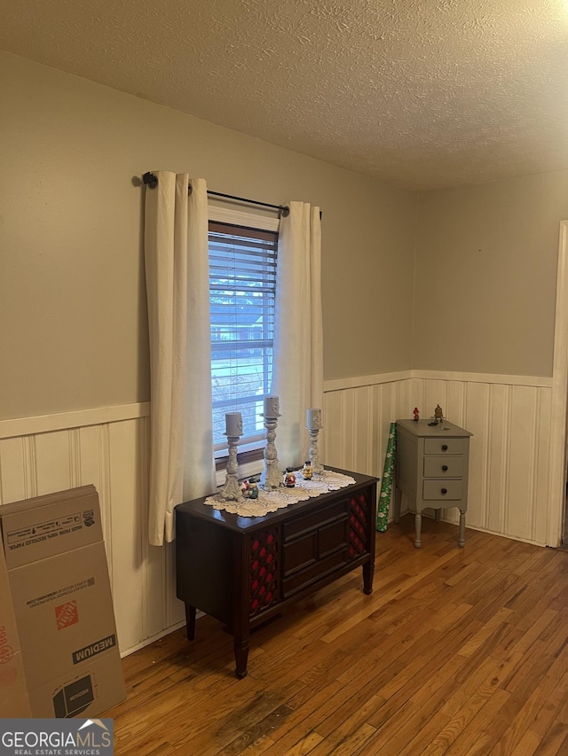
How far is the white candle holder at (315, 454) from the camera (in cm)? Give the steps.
Opposite edges: (312, 429), (317, 474)
True size ≈ 24.8 cm
Apparent size = √((317 − 312)² + (474 − 429)²) = 45 px
Focal length ≈ 550 px
Depth = focal length × true size / apparent size = 550 × 24.8 / 45 = 303.1 cm
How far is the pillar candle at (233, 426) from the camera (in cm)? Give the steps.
Opposite edges: (234, 411), (233, 438)
True size ≈ 12.1 cm
Apparent size = √((234 − 233)² + (438 − 411)²) = 27 px
Depth = focal length × true size / apparent size = 550 × 12.1 / 27 = 246.5 cm
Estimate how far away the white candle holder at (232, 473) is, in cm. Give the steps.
Opposite edges: (231, 436), (230, 501)
True size ≈ 29.8 cm
Apparent size = √((231 − 230)² + (501 − 436)²) = 65 px
Depth = focal length × true size / apparent size = 550 × 29.8 / 65 = 252.2 cm
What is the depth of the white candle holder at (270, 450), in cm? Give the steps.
Opposite edges: (271, 417), (271, 490)
True size ≈ 35.7 cm
Apparent size = 490 − 417 = 73 px
Depth = focal length × true size / apparent size = 550 × 35.7 / 73 = 269.0 cm
